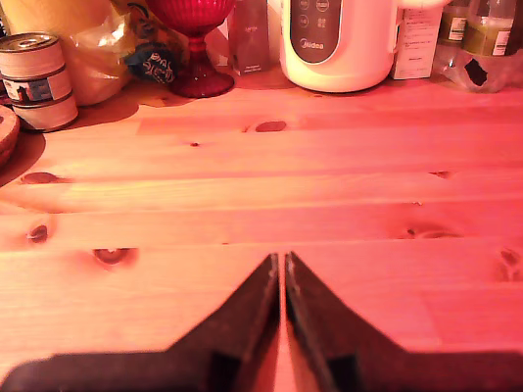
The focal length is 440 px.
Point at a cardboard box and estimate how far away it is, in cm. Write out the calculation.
Location: (248, 23)
Endpoints: (229, 36), (268, 34)
Size in the image = √((268 − 229)² + (36 − 34)²) = 39 px
Physical size ≈ 5.9 cm
Distance from the camera = focal length × physical size ÷ size in the image = 440 × 5.9 ÷ 39 = 66.6 cm
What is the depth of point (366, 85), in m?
0.595
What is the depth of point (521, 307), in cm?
28.6
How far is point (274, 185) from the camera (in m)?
0.413
